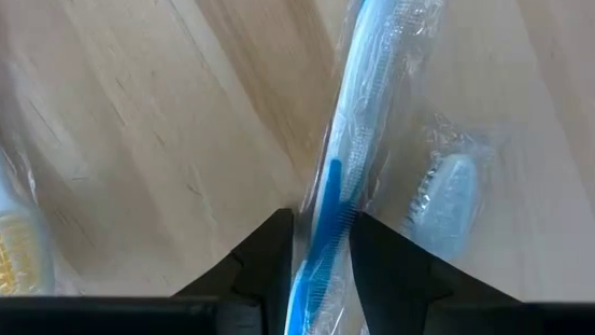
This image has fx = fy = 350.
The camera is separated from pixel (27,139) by 93 millimetres.
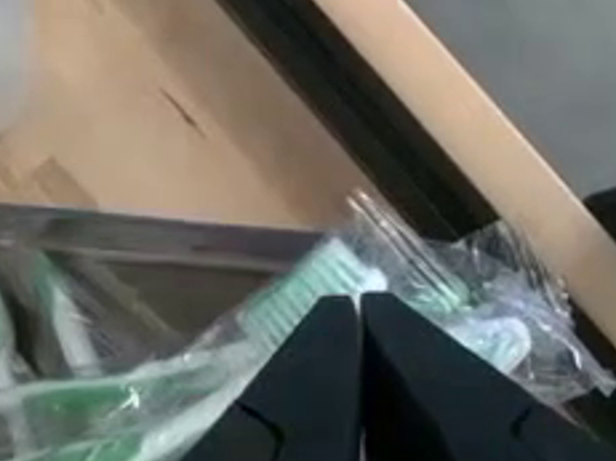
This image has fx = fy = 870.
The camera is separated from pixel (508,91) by 1113 millimetres.
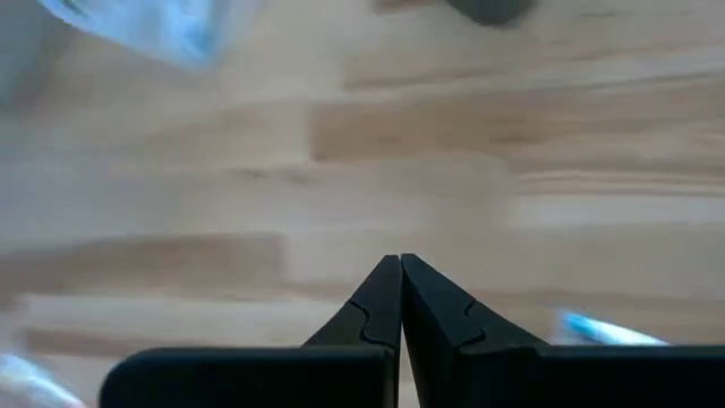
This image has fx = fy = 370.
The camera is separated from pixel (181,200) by 263 millimetres.
